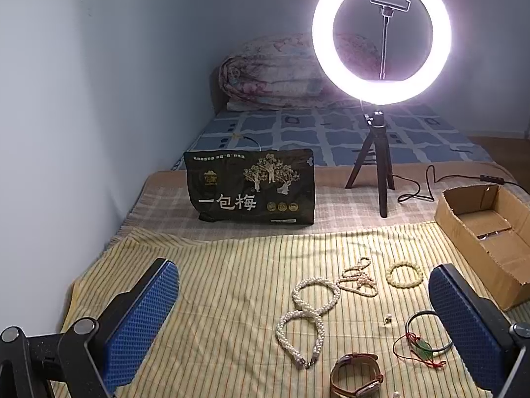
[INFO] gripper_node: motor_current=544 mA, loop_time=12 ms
The black snack bag at [251, 187] length? -> ~240 mm
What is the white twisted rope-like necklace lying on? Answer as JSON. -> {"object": "white twisted necklace", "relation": "on", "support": "yellow striped cloth"}
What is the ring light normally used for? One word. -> Lighting
For my depth test, please say which of the black snack bag at [251, 187] and the brown-strap watch at [357, 376] is the farther object. -> the black snack bag
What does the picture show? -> A gripper's view of a bed where jewelry, a watch, a dark packet, an open cardboard box and a lit ring light on a stand are laid out.
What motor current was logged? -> 544 mA
Is the yellow striped cloth at [212, 359] nearer to the camera than the open cardboard box at [504, 246], or the other way round? -> the yellow striped cloth
